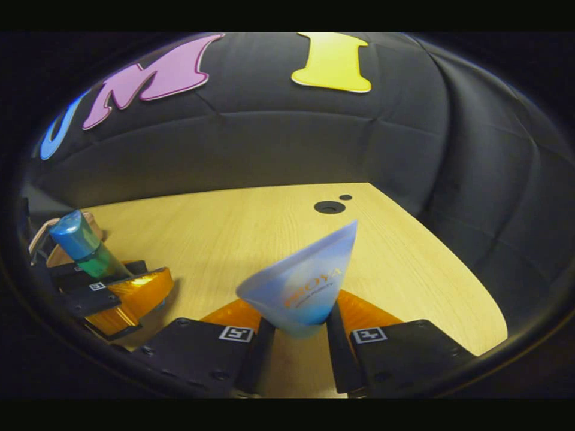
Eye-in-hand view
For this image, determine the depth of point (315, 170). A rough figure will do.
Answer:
0.41 metres.
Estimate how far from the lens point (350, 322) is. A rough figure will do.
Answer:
0.08 metres.
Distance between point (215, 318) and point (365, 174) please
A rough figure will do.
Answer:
0.45 metres.
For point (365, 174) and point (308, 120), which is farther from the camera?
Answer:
Point (365, 174).
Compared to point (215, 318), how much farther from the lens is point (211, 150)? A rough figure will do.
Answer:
0.26 metres.
